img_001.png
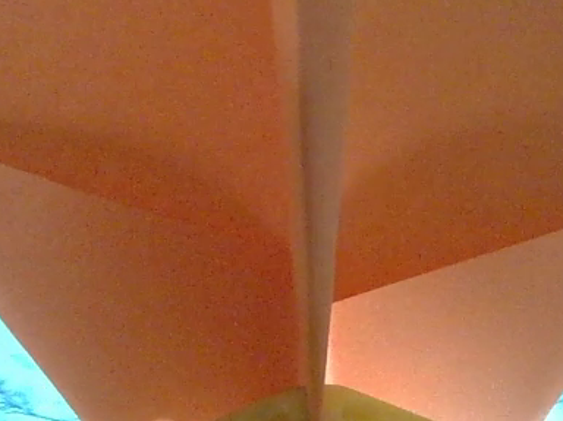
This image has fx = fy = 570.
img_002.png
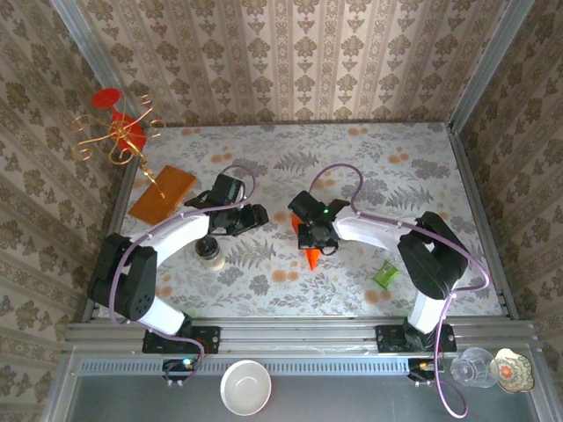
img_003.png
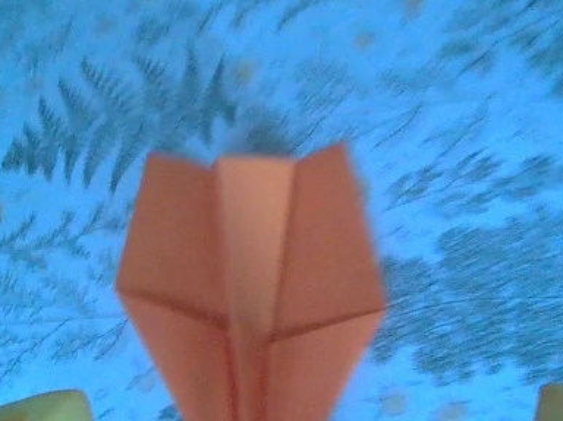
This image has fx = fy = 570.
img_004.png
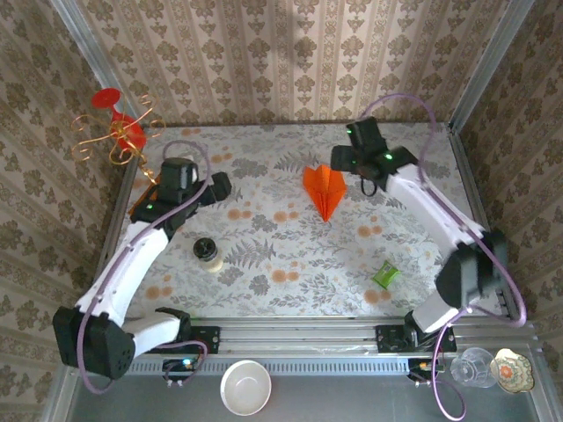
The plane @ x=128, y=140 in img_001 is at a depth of 7 centimeters.
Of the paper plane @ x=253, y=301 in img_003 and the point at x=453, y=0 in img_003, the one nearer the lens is the paper plane @ x=253, y=301 in img_003.
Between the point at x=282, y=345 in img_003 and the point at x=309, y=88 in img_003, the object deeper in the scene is the point at x=309, y=88 in img_003.
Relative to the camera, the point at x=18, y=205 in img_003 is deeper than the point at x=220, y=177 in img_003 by 7 centimeters.
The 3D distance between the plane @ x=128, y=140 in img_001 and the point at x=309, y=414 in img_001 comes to 4 centimeters.
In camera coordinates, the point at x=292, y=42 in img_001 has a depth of 7 centimeters.
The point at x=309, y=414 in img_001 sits 8 centimeters from the camera.
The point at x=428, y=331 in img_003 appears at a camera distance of 30 centimeters.
